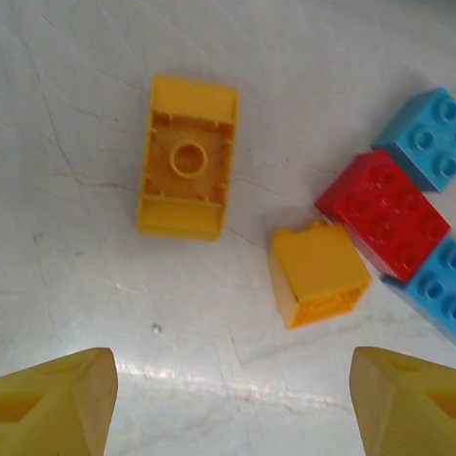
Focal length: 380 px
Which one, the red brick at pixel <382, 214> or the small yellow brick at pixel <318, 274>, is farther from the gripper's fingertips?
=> the red brick
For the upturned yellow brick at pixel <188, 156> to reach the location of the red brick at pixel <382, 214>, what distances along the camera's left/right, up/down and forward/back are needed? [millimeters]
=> right 78 millimetres; down 21 millimetres; forward 16 millimetres
